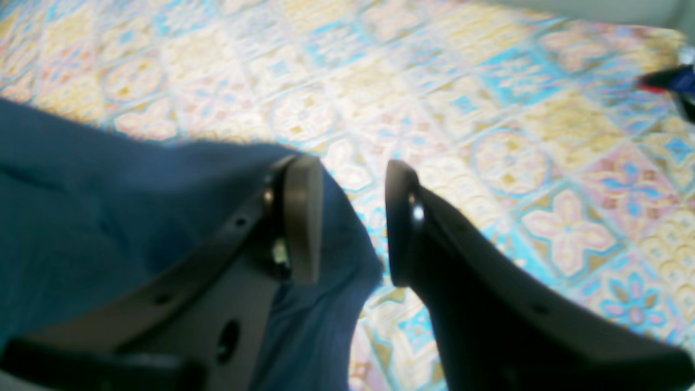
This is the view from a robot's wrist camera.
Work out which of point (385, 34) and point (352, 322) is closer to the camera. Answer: point (352, 322)
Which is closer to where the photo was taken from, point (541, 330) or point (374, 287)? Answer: point (541, 330)
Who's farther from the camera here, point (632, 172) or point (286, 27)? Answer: point (286, 27)
